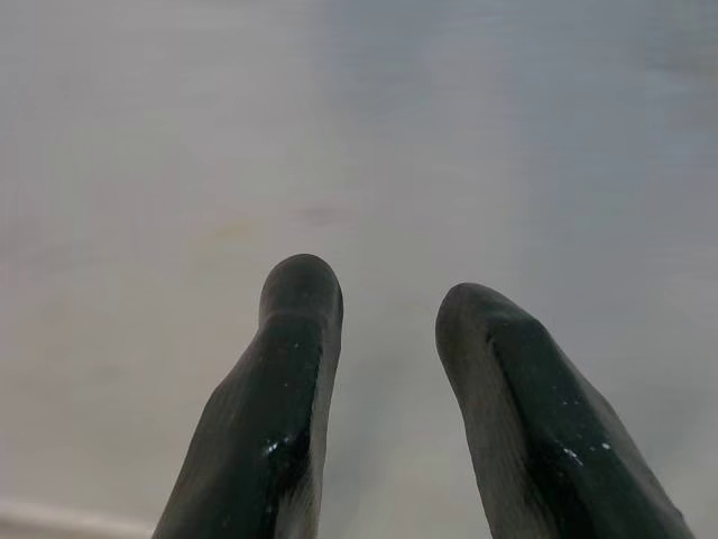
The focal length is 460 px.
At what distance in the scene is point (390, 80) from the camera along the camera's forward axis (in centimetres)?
28.1

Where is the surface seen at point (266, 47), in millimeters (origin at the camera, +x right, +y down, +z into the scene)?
(-59, -135, 277)

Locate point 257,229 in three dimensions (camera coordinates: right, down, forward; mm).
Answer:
(-82, -31, 354)

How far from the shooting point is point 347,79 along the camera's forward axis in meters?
0.284

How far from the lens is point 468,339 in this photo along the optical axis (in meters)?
0.082

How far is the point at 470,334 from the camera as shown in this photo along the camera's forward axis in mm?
81

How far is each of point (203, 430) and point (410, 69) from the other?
0.865 ft

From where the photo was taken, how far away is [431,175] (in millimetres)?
315

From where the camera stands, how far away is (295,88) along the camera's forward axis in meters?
0.290

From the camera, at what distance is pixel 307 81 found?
0.287 m

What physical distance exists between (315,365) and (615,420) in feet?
0.134

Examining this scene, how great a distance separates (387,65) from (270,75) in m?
0.074

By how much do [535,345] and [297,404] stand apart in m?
0.036

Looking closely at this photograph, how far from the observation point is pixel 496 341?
7.0 cm

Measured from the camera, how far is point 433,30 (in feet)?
0.861

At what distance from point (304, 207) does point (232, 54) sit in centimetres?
11.1

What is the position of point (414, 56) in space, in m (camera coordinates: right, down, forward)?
(0.031, -0.127, 0.272)
